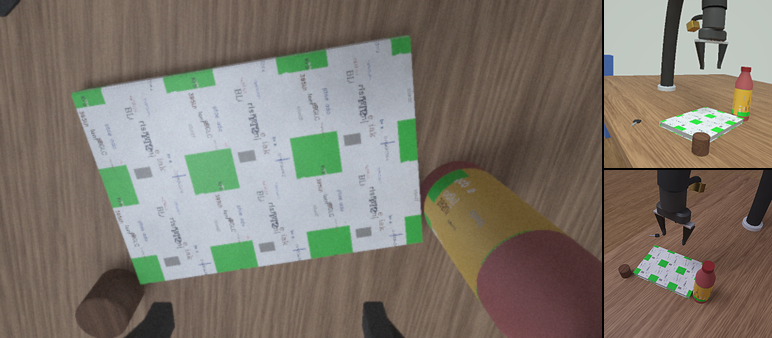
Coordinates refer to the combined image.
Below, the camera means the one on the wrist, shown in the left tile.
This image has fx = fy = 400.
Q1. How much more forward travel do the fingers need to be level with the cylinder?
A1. 11.8 centimeters.

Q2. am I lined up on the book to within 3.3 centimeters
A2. Yes.

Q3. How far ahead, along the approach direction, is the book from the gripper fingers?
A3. 14.0 centimeters.

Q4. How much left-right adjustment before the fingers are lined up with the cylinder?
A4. 11.7 centimeters to the left.

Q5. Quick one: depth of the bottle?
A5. 17.7 centimeters.

